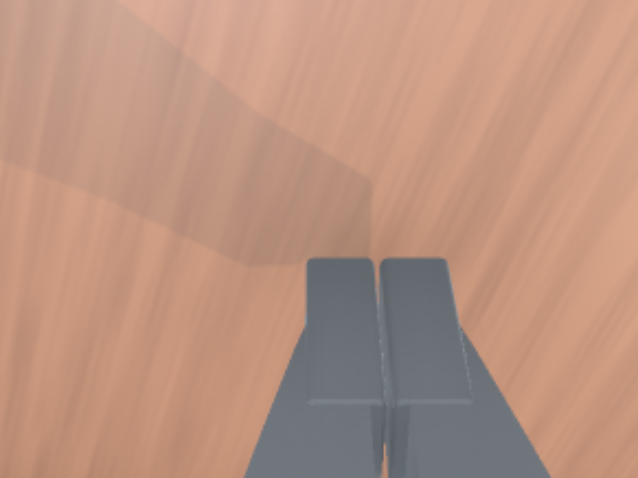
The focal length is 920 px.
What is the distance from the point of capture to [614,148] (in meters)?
0.14

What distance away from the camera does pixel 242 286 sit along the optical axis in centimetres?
15.4

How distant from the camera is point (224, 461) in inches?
7.14

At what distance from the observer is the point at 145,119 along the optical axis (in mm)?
134

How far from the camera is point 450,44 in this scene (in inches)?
5.04

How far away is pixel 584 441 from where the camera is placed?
18.1cm

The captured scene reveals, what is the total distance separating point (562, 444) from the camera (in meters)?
0.18
